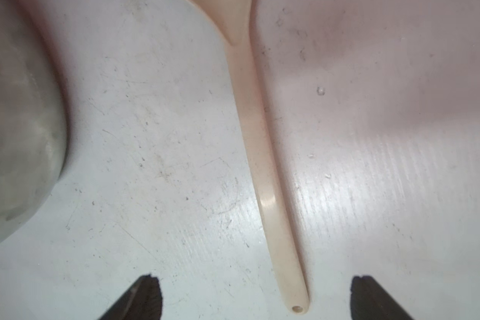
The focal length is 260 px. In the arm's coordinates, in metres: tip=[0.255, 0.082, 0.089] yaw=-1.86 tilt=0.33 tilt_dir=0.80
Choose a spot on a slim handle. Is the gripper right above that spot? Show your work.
Slim handle: pixel (264, 175)
Going straight down, the gripper lands at: (299, 185)
Offset right in the picture: about -0.022 m
Offset up in the picture: about 0.008 m
Picture right, in the arm's axes = (cos(yaw), sin(yaw)) = (cos(-1.86), sin(-1.86)) = (-0.285, -0.958)
Picture up, in the arm's axes = (-sin(yaw), cos(yaw)) = (0.958, -0.285)
Move = offset right * picture right + offset up * picture up = -0.022 * (-0.285, -0.958) + 0.008 * (0.958, -0.285) = (0.014, 0.019) m
New position = tip + move = (0.255, 0.082) + (0.014, 0.019) = (0.269, 0.101) m
Distance to move = sqrt(0.014^2 + 0.019^2) = 0.024 m
Lined up (within 0.02 m)? 0.024 >= 0.02, so no
